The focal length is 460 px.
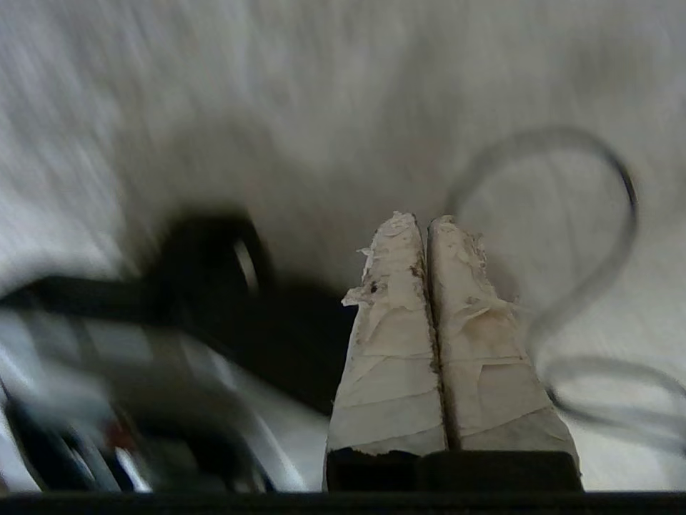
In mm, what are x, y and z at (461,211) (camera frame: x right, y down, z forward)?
(127, -49, 484)

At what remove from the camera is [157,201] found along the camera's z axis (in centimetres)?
61.0

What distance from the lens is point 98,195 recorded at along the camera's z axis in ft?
2.083

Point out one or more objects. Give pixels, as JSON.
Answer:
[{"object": "black cable", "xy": [611, 257]}]

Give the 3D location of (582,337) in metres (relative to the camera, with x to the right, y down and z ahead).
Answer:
(0.280, 0.094, 0.514)

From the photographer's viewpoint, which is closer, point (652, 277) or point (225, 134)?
point (652, 277)

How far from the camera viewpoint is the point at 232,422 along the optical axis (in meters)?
0.367

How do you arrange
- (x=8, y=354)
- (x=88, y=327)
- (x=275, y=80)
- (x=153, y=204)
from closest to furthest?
1. (x=88, y=327)
2. (x=8, y=354)
3. (x=275, y=80)
4. (x=153, y=204)

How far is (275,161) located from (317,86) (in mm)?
100

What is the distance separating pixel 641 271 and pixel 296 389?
0.369m

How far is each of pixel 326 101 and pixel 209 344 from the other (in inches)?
10.66

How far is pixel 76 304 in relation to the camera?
14.67 inches

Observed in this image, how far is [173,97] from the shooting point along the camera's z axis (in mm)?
528

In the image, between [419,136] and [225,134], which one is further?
[225,134]

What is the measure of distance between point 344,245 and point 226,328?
227 millimetres

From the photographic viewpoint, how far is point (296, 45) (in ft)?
1.493

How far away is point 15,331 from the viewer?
38.6 centimetres

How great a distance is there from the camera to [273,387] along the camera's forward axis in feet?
1.144
